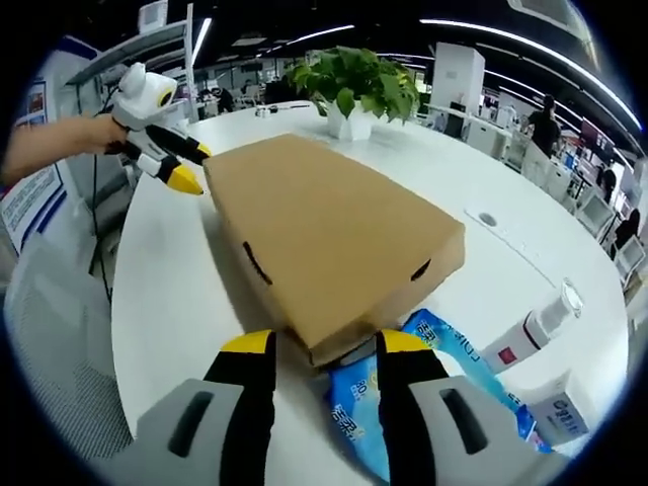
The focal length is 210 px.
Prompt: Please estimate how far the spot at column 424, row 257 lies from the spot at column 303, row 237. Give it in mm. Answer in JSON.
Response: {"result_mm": 77}

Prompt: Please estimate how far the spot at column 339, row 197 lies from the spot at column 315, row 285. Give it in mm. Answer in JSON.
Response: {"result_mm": 83}

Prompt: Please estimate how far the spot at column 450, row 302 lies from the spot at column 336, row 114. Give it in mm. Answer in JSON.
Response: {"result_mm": 552}

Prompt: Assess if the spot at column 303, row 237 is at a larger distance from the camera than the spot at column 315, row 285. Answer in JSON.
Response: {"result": true}

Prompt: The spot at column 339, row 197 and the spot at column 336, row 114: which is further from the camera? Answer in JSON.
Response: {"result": "spot at column 336, row 114"}

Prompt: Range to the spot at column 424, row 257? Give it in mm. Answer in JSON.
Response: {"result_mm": 120}

